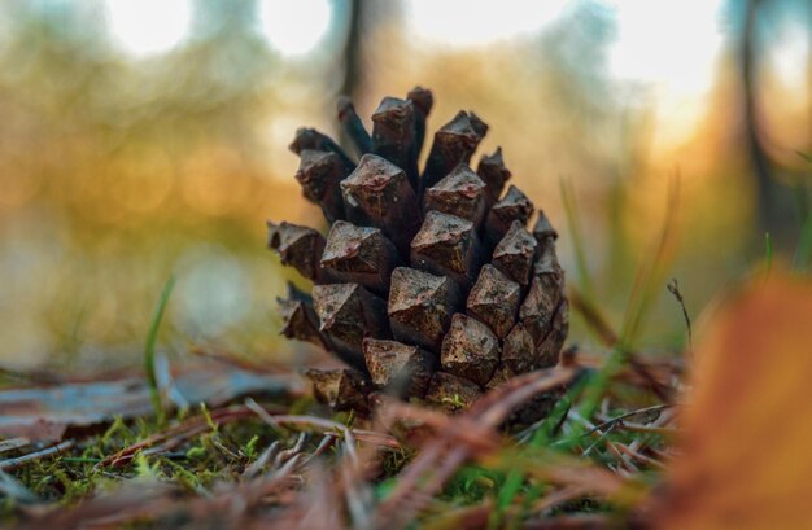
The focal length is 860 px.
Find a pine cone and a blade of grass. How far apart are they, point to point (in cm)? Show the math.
Pine cone: pixel (419, 263), depth ≈ 13.6 cm
Blade of grass: pixel (636, 305), depth ≈ 13.3 cm
Gap across the image ≈ 3.4 cm
Depth gap = 13.6 − 13.3 = 0.3 cm
Distance = √(gap across the image² + depth gap²) = √(3.4² + 0.3²) = 3.4 cm
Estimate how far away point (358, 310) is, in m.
0.136
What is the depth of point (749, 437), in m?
0.081
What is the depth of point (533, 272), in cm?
14.1
